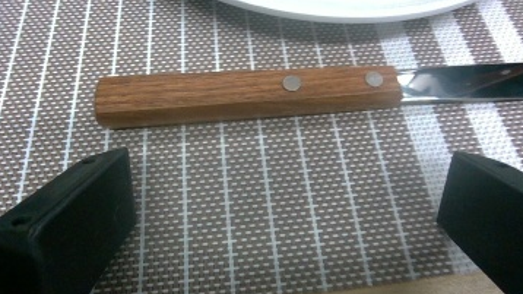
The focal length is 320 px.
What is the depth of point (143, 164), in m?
0.101
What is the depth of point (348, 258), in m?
0.091
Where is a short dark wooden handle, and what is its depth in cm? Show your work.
Position in the image: (155, 100)
Endpoints: (95, 103), (398, 86)
Size in the image = √((398 − 95)² + (103 − 86)²) = 303 px
Physical size ≈ 9.5 cm
Depth = focal length × physical size / size in the image = 320 × 9.5 / 303 = 10.0 cm
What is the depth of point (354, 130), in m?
0.107
